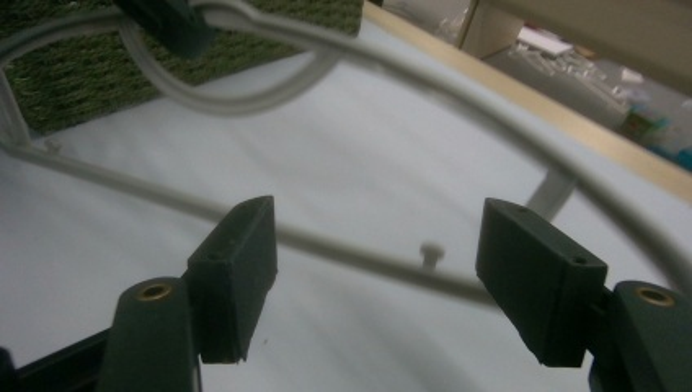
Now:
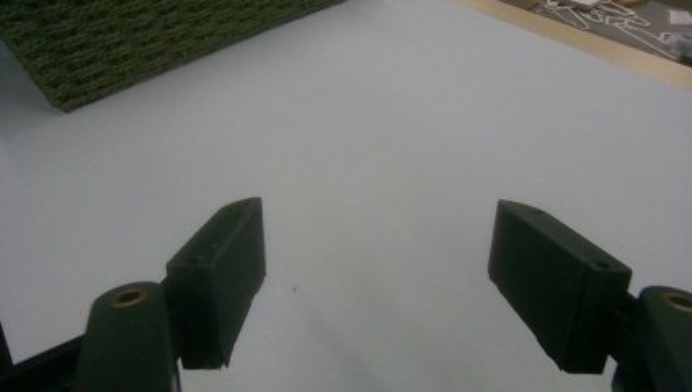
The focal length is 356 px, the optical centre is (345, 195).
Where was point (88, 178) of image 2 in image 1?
[64, 210]
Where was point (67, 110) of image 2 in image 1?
[45, 133]
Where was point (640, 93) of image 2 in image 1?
[587, 167]
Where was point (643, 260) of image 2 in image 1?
hidden
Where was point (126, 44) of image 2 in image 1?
[114, 74]
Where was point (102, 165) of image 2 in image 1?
[79, 197]
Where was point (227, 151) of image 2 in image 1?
[208, 191]
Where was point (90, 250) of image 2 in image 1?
[62, 289]
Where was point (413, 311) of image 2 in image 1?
[374, 368]
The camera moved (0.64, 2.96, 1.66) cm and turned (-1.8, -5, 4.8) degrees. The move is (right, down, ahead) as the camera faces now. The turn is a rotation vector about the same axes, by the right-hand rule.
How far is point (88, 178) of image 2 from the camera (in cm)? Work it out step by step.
Same point in image 1: (64, 210)
Lens distortion: small
With the camera's turn undone = (64, 210) rotated by (1.8, 5, -4.8) degrees = (113, 219)
Parallax in y = 219 − 178 = 41 px
Pixels from centre = 219 − 195 = 24 px
Depth = (focal length × move down − pixels from centre × move ahead) / parallax = (356 × 2.96 − 24 × 1.66) / 41 = (1053.76 − 39.84) / 41 = 1013.92 / 41 = 24.7 cm
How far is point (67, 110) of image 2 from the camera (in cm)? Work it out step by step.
Same point in image 1: (45, 133)
Lens distortion: small
With the camera's turn undone = (45, 133) rotated by (1.8, 5, -4.8) degrees = (89, 148)
Parallax in y = 148 − 110 = 38 px
Pixels from centre = 148 − 195 = -47 px
Depth = (focal length × move down − pixels from centre × move ahead) / parallax = (356 × 2.96 − (-47) × 1.66) / 38 = (1053.76 − (-78.02)) / 38 = 1131.78 / 38 = 29.8 cm
